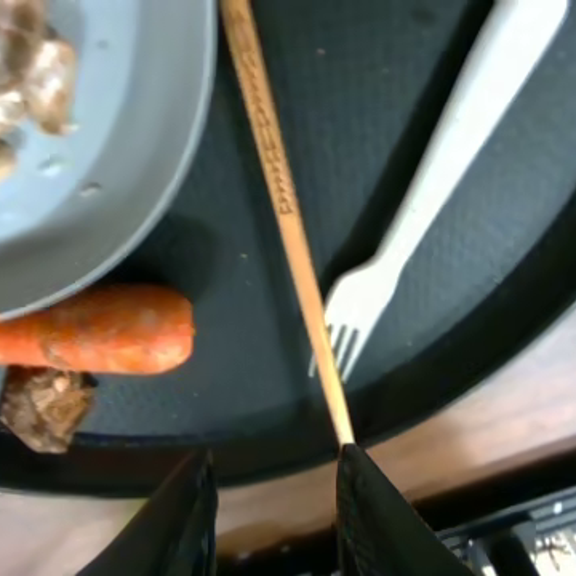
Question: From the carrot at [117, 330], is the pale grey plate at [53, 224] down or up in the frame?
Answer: Up

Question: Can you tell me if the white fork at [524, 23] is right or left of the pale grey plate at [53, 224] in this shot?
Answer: Right

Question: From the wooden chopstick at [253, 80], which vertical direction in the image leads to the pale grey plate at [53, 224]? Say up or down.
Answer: Down

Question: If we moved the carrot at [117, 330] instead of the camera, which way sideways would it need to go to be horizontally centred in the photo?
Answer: Right

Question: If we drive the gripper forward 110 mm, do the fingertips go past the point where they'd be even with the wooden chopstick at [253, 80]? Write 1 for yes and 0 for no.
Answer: 1

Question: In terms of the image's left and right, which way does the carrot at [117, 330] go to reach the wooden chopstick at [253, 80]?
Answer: Right

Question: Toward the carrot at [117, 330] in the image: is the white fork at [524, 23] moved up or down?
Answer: Down

